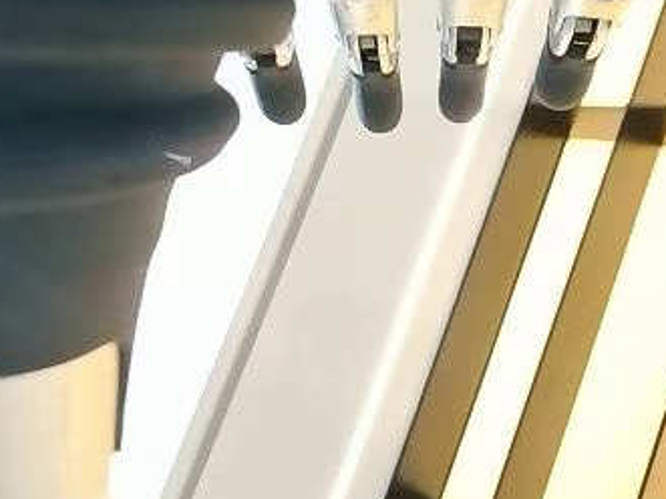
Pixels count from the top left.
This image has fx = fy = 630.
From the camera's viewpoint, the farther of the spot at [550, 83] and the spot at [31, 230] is the spot at [550, 83].
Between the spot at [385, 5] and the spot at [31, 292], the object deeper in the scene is the spot at [385, 5].
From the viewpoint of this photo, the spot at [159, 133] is 3.0 inches away.
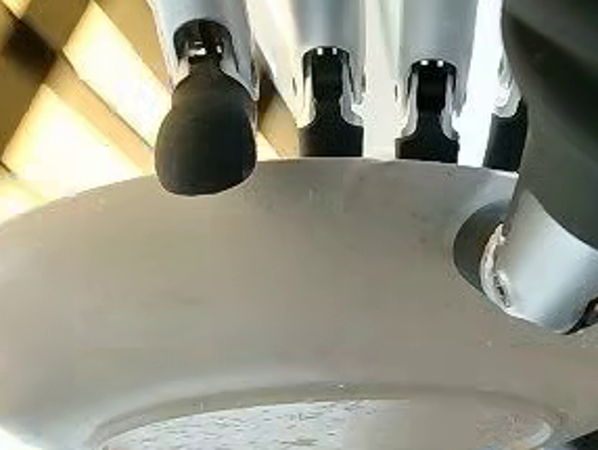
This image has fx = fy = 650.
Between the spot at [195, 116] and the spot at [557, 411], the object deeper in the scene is the spot at [557, 411].
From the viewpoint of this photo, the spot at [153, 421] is 5.7 inches away.
